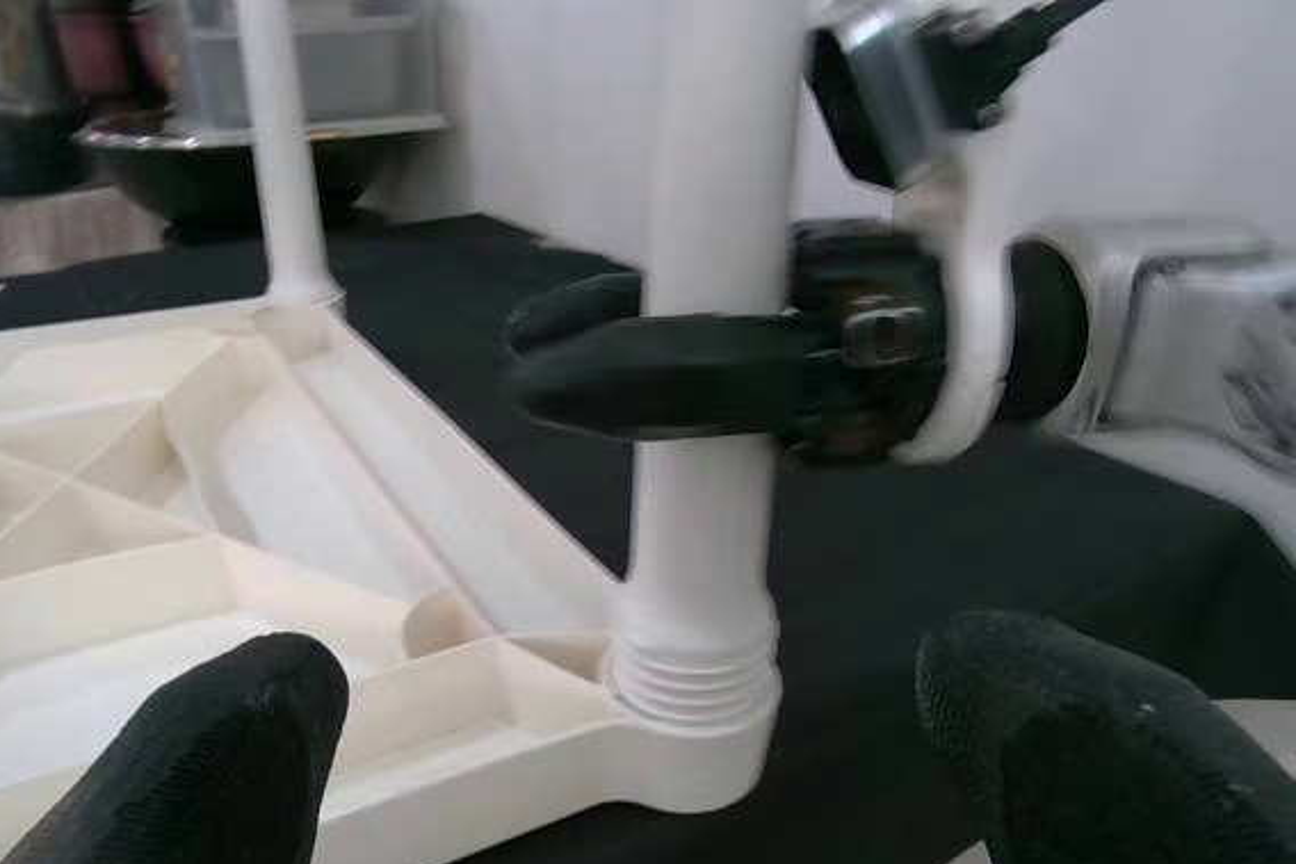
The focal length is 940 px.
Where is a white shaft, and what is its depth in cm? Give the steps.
Position in the image: (304, 256)
Endpoints: (253, 156), (310, 150)
Size in the image = √((310 − 253)² + (156 − 150)²) = 57 px
Actual size ≈ 3.8 cm
Depth = focal length × actual size / size in the image = 940 × 3.8 / 57 = 62.7 cm
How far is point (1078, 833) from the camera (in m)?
0.077
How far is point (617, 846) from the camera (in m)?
0.283
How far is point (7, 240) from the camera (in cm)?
115.7
